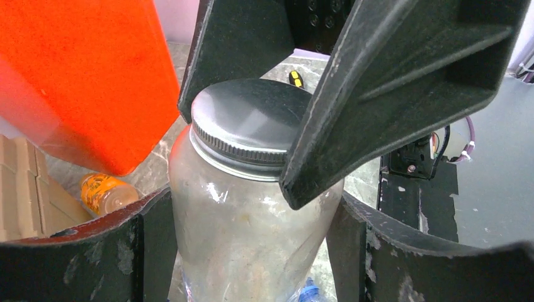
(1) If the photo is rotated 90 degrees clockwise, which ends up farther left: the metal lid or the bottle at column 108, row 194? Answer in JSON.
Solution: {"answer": "the bottle"}
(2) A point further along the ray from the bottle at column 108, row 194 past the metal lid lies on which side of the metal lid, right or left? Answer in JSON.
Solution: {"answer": "right"}
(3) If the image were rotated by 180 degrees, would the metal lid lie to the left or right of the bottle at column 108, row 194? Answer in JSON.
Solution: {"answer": "left"}
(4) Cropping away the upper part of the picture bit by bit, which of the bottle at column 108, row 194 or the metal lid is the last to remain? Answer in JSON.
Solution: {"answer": "the bottle"}
